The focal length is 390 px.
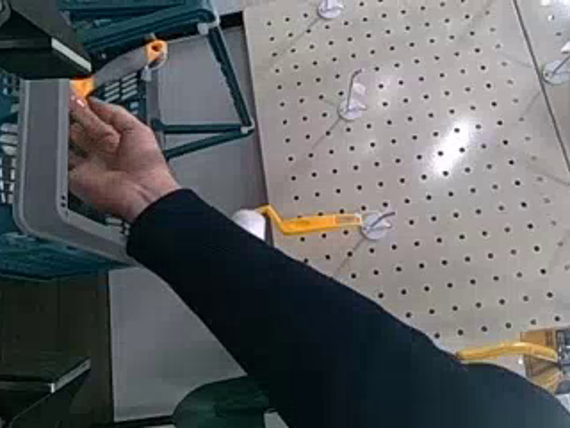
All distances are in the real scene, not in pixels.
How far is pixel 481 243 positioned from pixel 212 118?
427 millimetres

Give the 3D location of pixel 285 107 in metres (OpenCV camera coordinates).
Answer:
(0.001, -0.155, 0.564)

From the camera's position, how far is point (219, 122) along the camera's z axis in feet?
1.992

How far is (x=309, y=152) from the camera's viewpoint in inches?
21.41

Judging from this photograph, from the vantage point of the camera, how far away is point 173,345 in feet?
1.762

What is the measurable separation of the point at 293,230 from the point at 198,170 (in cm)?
22.6

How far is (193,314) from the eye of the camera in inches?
21.38

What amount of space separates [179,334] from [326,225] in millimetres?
273

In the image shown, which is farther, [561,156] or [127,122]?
[561,156]

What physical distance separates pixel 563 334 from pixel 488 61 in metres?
0.374

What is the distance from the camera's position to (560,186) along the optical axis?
1.639 ft

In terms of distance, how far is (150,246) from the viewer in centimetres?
29.2

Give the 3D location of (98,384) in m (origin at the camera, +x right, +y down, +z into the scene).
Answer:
(-0.246, 0.225, 0.499)

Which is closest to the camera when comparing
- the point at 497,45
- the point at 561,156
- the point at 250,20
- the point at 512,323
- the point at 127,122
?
the point at 127,122

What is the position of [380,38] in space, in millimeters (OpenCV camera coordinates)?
(141, -261, 574)

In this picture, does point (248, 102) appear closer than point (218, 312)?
No

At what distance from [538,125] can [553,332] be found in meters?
0.282

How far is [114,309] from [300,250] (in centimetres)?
28.7

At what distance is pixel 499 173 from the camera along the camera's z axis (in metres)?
0.510

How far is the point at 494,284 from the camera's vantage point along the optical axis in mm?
480

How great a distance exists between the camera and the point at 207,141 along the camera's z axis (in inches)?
18.12

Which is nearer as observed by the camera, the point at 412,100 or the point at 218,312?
the point at 218,312

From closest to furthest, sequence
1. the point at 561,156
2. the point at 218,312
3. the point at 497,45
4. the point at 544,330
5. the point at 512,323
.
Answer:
1. the point at 218,312
2. the point at 544,330
3. the point at 512,323
4. the point at 561,156
5. the point at 497,45
